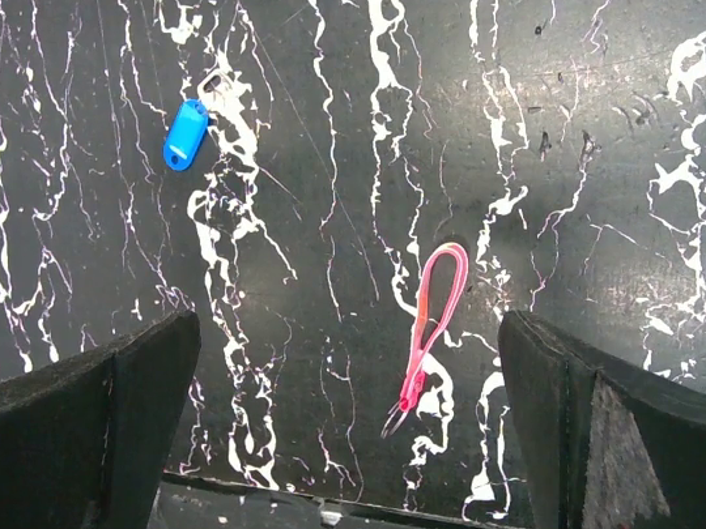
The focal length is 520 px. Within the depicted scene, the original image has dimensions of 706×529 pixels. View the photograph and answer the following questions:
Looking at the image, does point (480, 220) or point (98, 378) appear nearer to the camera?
point (98, 378)

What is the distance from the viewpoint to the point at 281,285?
33.5 cm

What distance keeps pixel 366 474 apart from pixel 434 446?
54 mm

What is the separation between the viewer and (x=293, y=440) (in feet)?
1.170

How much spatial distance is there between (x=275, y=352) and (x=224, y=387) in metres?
0.053

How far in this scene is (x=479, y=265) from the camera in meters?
0.288

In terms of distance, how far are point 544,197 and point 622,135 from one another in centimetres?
4.8

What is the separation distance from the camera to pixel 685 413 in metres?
0.069

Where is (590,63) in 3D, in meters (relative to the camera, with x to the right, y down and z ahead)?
(0.118, -0.100, 0.248)

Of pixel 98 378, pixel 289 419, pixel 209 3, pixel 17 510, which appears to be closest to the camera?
pixel 17 510

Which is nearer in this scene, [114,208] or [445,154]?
[445,154]

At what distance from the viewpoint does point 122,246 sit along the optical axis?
376 mm

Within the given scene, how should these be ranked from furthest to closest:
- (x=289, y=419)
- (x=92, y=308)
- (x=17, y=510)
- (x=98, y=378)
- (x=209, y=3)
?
(x=92, y=308)
(x=289, y=419)
(x=209, y=3)
(x=98, y=378)
(x=17, y=510)

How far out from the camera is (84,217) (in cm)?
38.3

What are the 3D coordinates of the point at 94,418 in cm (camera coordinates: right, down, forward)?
(-4.6, 2.7, 9.2)

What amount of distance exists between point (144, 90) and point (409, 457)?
0.295 meters

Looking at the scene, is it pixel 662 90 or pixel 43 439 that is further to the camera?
pixel 662 90

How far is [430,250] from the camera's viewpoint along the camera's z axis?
29.6 cm

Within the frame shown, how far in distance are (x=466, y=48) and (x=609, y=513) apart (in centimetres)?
24.2

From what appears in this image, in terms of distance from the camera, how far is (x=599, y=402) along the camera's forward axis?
86mm

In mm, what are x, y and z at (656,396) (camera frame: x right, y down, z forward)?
(48, 21, 79)

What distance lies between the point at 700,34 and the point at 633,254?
107mm

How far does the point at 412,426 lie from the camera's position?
32.2 cm
